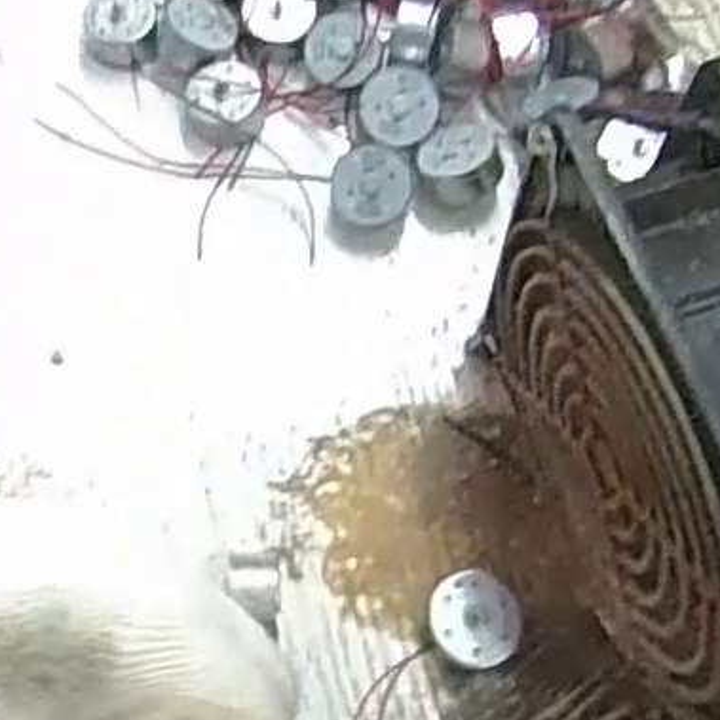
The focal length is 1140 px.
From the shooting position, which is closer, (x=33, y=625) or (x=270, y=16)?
(x=33, y=625)

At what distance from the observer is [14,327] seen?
1.086 feet

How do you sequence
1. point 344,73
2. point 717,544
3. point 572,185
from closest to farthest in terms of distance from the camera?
point 717,544
point 572,185
point 344,73

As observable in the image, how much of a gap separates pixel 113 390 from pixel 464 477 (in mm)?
103

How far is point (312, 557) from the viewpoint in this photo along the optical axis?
0.313 metres

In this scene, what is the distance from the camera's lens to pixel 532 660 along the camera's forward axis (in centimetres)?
30.5

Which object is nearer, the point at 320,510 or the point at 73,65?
the point at 320,510

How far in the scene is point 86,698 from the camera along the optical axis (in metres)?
0.222

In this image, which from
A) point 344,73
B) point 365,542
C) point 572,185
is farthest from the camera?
point 344,73

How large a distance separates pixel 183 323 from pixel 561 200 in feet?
0.445

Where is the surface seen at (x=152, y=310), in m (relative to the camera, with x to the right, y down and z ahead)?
(-0.062, -0.015, 0.336)

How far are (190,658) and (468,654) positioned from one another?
8.9 cm

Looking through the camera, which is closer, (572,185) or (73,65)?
(572,185)

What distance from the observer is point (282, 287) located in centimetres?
34.0

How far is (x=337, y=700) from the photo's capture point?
0.298m

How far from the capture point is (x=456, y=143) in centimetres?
33.9

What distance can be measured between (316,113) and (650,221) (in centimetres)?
15.8

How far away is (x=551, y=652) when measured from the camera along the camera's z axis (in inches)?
12.08

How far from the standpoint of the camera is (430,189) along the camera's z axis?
34.2cm

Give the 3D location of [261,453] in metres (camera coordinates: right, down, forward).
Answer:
(-0.028, 0.026, 0.321)

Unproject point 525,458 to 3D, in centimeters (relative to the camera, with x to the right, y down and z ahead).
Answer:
(4.6, 2.7, 32.4)

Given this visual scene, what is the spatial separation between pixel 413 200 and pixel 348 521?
98 millimetres

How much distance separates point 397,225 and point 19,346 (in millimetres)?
118
